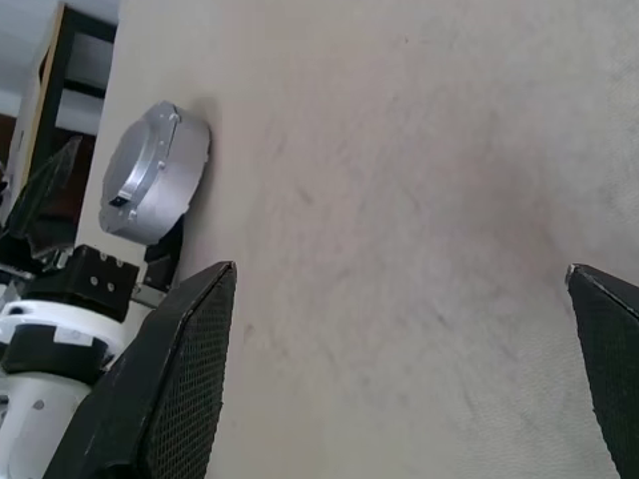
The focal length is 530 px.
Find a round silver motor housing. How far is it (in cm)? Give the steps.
Location: (156, 166)
Edge pixels: (125, 237), (181, 109)
Span in the image = √((181 - 125)² + (237 - 109)²) = 140 px
Physical span ≈ 8.7 cm
Distance = focal length × physical span / span in the image = 530 × 8.7 / 140 = 32.9 cm
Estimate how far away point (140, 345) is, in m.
0.07
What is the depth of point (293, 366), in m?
0.21
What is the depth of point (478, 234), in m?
0.15
